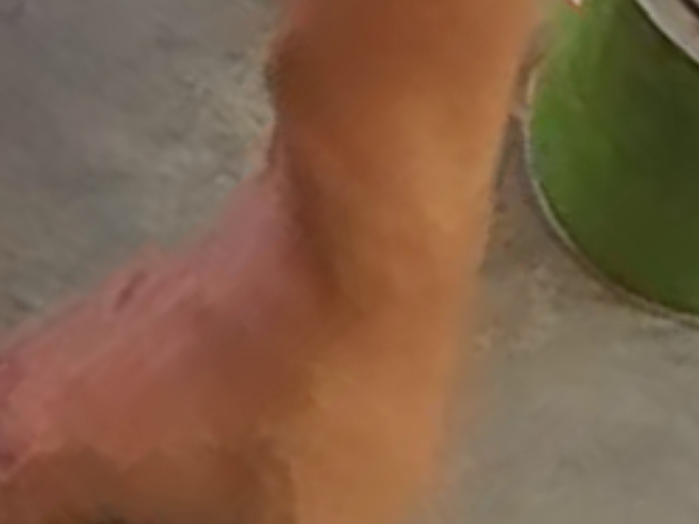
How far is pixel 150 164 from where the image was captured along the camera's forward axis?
1.623 feet

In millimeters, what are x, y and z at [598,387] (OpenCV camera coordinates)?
(65, 33, 471)

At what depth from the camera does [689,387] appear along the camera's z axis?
1.555ft

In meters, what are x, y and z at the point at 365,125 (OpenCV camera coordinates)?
(0.003, -0.024, 0.317)

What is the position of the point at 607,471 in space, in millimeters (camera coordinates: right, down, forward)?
(66, 54, 464)

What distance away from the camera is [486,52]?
12.62 inches

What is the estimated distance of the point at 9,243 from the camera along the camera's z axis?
0.486 m

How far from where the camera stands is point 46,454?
364 mm

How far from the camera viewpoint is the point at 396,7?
1.001 feet

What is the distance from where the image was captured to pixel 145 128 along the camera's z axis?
1.632 ft

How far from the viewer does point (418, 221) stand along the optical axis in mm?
336

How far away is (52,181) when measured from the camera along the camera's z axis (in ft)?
1.612
